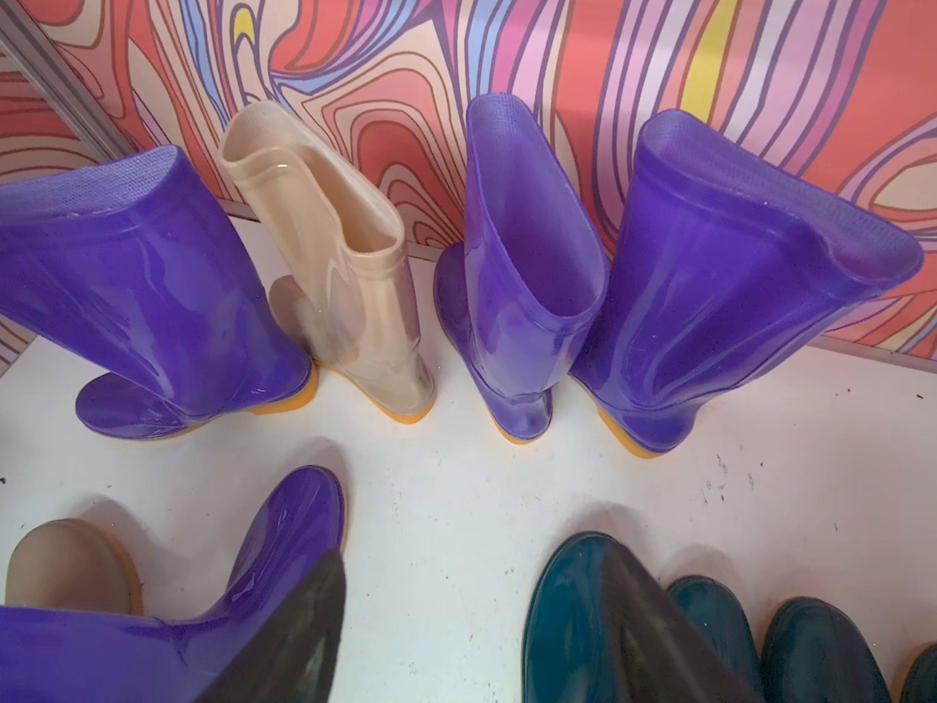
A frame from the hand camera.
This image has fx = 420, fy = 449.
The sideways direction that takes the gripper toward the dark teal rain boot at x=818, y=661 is right.
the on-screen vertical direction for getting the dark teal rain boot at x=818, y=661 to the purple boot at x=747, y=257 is up
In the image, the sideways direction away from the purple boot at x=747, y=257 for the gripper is left.
